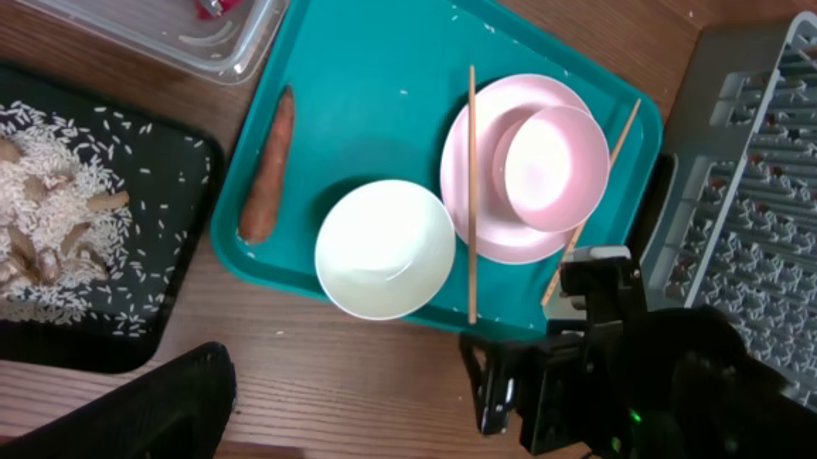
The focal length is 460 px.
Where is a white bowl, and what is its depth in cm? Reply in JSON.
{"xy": [385, 247], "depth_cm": 40.7}
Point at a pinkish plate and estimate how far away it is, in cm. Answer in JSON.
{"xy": [520, 95], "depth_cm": 44.3}
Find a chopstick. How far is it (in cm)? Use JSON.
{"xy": [576, 231], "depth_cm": 48.2}
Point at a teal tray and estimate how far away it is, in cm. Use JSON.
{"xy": [388, 29], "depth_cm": 39.5}
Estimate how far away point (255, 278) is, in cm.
37.1
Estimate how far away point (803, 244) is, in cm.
62.5
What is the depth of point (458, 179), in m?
0.434
